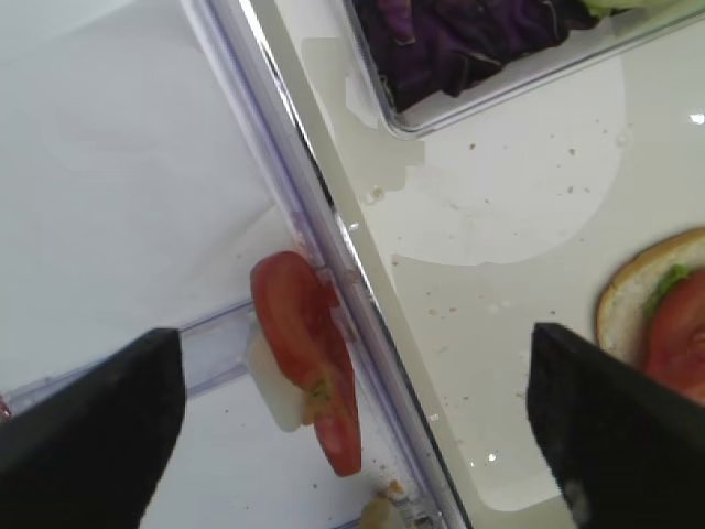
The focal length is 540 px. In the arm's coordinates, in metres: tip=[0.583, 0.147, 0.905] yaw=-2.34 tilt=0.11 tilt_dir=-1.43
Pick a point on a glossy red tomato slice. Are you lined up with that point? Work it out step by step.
Glossy red tomato slice: pixel (676, 331)
Spot straight below the gripper: (334, 226)
Offset right in the image ≈ 0.148 m
Offset up in the image ≈ -0.045 m
Image right, in the arm's axes = (cos(yaw), sin(yaw)) = (cos(-2.34), sin(-2.34)) = (-0.696, -0.718)
Image up, in the arm's axes = (-sin(yaw), cos(yaw)) = (0.718, -0.696)
Move = offset right · image right + offset up · image up = 0.148 · (-0.696, -0.718) + (-0.045) · (0.718, -0.696) = (-0.135, -0.075) m
Target = tip + move = (0.583, 0.147) + (-0.135, -0.075) = (0.448, 0.072) m
Distance to move = √((-0.135)² + (-0.075)²) = 0.154 m
Lined up (within 0.02 m)? 0.154 ≥ 0.02, so no
